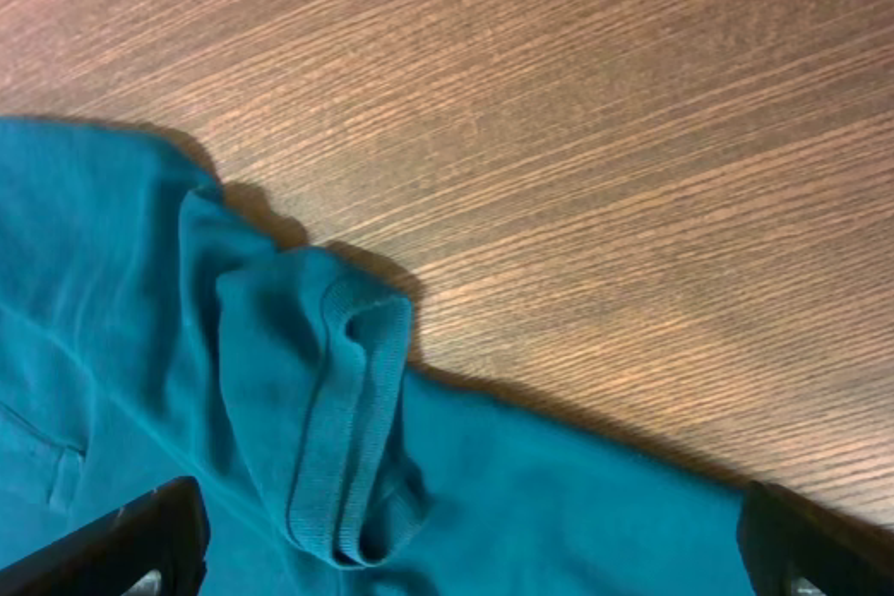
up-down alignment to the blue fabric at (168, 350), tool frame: down 5.3 centimetres
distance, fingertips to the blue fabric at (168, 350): 21.4 centimetres
